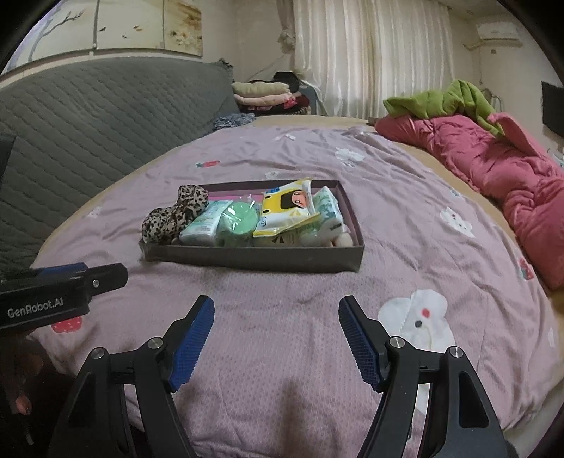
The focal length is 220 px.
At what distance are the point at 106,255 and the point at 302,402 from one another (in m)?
0.356

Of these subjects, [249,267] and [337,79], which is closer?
[249,267]

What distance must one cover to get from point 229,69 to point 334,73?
4.574ft

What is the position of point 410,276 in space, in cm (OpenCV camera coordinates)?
(16.9, 4.5, 23.9)

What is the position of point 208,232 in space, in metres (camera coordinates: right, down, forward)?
(-0.081, -0.010, 0.245)

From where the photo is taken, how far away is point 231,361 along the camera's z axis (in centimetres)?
17.3

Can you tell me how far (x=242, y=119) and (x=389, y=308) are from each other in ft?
5.089

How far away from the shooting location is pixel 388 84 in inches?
76.75

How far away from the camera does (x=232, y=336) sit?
197 mm

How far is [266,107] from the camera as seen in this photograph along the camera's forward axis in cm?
167.5

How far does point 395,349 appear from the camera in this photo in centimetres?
6.6

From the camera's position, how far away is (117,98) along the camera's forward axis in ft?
1.790

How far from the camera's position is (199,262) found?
264mm

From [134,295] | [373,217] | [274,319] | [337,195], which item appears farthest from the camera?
[337,195]

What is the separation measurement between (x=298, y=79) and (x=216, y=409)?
9.936 ft

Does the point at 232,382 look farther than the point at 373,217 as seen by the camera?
No

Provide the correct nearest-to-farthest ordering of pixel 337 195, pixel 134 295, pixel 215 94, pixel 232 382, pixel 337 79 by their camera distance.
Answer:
pixel 232 382, pixel 134 295, pixel 337 195, pixel 215 94, pixel 337 79

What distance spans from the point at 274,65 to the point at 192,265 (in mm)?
2922

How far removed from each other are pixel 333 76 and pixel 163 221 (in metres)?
2.862

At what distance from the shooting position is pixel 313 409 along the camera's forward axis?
13.2 centimetres

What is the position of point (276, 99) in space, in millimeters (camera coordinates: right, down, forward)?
(-16, -1248, 1619)

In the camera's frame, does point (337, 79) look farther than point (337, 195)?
Yes

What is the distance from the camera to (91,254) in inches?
11.15
